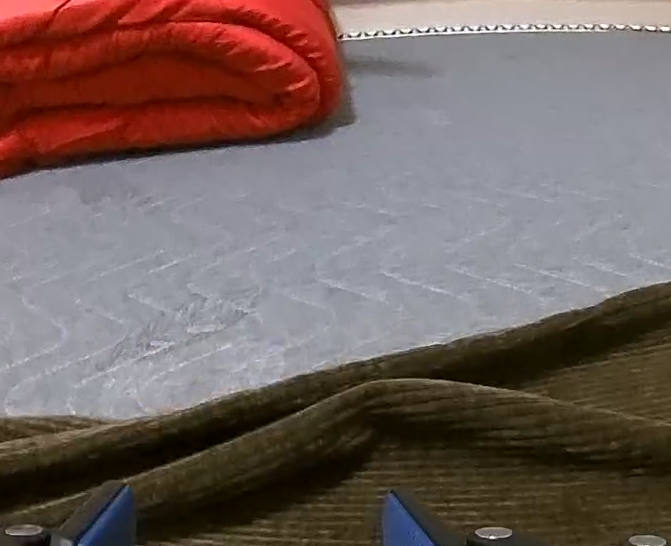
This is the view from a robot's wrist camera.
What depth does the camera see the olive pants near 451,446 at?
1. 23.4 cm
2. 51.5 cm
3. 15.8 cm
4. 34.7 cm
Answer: 4. 34.7 cm
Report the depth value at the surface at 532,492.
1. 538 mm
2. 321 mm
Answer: 2. 321 mm
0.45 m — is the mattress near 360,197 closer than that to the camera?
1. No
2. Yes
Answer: 1. No
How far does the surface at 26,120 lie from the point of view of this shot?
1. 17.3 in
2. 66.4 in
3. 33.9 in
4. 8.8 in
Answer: 3. 33.9 in
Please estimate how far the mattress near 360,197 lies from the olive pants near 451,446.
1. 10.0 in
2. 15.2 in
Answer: 2. 15.2 in
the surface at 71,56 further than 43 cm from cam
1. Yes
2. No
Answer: 1. Yes
